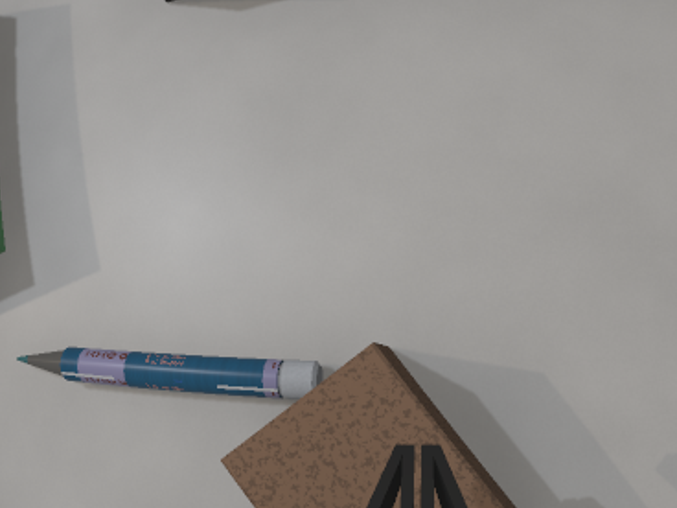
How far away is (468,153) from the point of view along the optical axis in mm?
152

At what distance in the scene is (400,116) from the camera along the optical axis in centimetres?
15.7

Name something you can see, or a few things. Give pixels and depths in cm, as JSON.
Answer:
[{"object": "pen", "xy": [183, 372], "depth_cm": 14.5}, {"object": "box", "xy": [344, 461], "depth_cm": 11.0}]

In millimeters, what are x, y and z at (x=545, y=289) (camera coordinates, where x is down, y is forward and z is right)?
(9, 141, 52)

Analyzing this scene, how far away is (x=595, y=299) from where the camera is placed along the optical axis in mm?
138

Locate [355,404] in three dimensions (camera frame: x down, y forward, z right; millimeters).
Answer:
(29, 112, 3)

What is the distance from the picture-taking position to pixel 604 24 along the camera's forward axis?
152 mm

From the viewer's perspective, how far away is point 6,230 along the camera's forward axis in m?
0.176

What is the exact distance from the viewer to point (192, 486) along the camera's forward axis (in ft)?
0.488

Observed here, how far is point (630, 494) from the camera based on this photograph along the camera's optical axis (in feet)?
0.416

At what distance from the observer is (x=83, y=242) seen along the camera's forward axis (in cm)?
16.9
